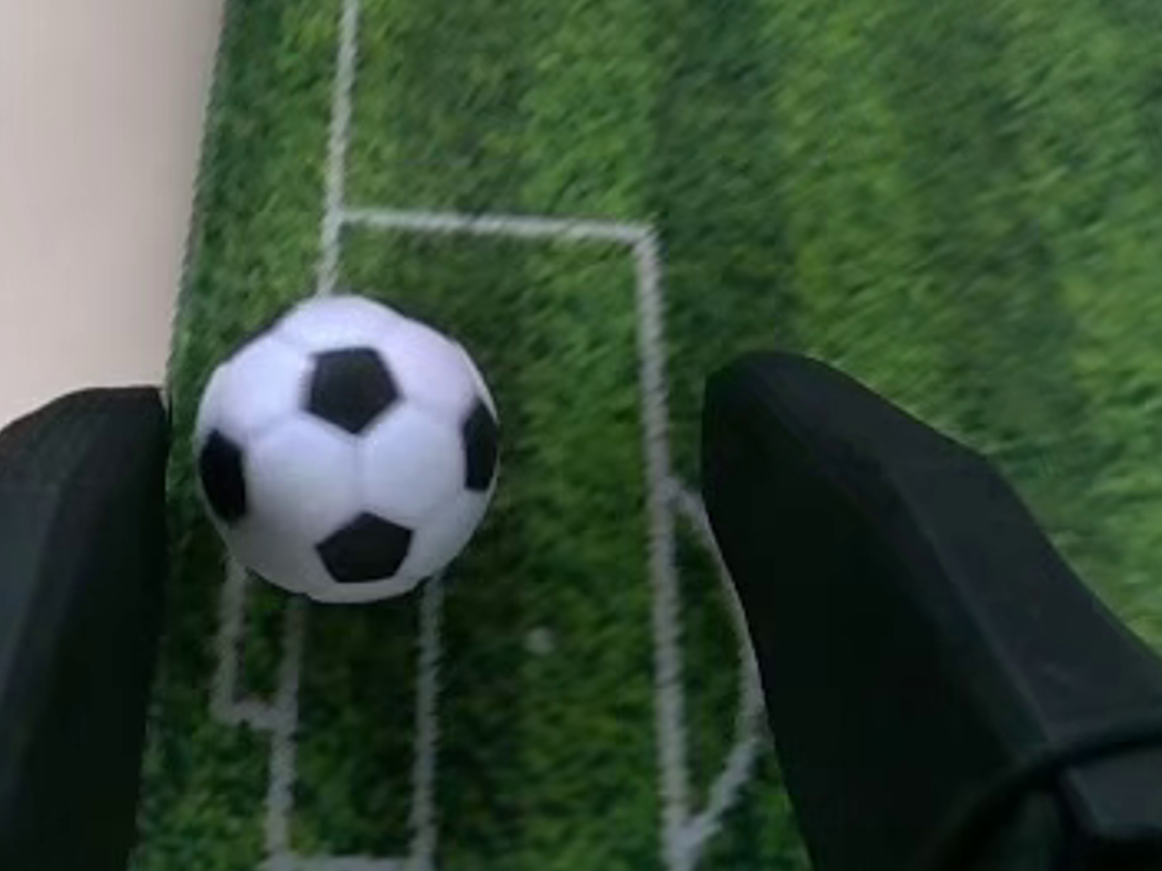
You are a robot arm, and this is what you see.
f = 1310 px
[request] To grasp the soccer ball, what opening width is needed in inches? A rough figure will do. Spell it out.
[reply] one inch
